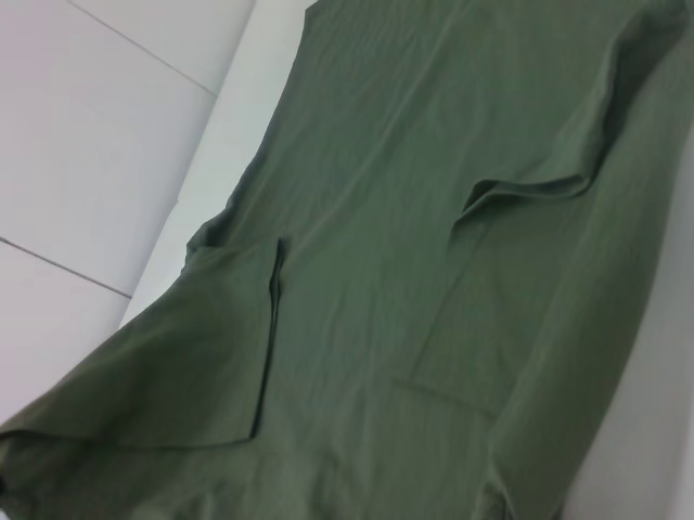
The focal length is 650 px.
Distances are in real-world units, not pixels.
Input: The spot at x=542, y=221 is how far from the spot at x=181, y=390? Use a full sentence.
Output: Taking depth into account, the spot at x=181, y=390 and the spot at x=542, y=221 are 13.1 in apart.
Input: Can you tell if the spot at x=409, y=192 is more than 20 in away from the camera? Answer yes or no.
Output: no
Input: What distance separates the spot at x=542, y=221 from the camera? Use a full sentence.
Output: The estimated depth of the spot at x=542, y=221 from the camera is 12.4 in.
